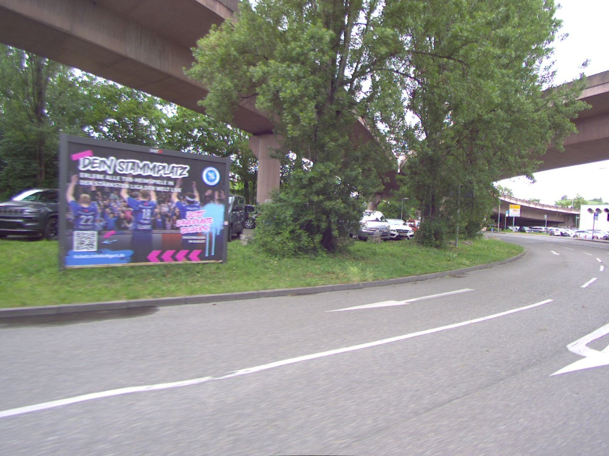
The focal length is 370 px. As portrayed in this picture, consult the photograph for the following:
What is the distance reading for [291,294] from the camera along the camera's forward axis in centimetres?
834

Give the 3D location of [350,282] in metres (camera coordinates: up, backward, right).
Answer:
(-1.34, -9.53, 1.19)

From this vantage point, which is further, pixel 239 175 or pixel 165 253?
pixel 239 175

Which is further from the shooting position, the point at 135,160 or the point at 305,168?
the point at 305,168

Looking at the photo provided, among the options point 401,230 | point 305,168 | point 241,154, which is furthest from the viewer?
point 241,154

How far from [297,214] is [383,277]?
12.2 ft

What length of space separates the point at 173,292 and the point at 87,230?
8.72 ft

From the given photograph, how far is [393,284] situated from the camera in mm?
10050

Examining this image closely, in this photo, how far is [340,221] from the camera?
1305 centimetres

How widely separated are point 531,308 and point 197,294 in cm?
653

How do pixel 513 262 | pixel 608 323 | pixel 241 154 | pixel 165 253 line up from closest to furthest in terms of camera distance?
pixel 608 323 → pixel 165 253 → pixel 513 262 → pixel 241 154

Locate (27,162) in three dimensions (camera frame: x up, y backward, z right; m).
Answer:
(4.40, -26.94, -19.43)

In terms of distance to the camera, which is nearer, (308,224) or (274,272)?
(274,272)

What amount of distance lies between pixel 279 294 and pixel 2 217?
8.80m

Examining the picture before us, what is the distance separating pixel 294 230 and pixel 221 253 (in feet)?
9.43

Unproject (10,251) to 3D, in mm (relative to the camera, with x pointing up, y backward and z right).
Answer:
(-564, -9475, -7263)

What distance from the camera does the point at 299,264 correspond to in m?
11.0

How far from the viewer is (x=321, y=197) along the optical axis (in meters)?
11.5

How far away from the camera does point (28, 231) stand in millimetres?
11443

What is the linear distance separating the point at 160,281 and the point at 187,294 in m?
1.55

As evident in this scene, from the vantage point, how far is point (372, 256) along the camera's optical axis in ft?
45.9

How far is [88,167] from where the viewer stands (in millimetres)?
8254

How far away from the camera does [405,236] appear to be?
23784 mm
